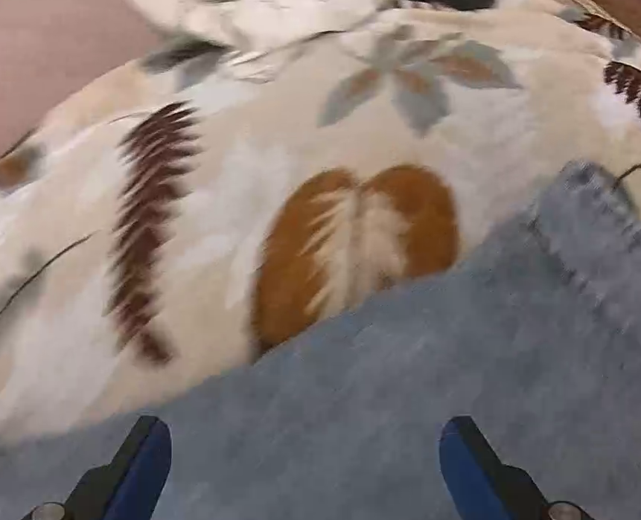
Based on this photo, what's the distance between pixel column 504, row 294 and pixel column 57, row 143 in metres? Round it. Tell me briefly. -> Estimated: 0.37 m.
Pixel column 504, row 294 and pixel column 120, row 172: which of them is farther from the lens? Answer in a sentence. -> Pixel column 120, row 172 is farther.
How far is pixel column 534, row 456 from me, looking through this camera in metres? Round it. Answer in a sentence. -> It's roughly 0.16 m from the lens.
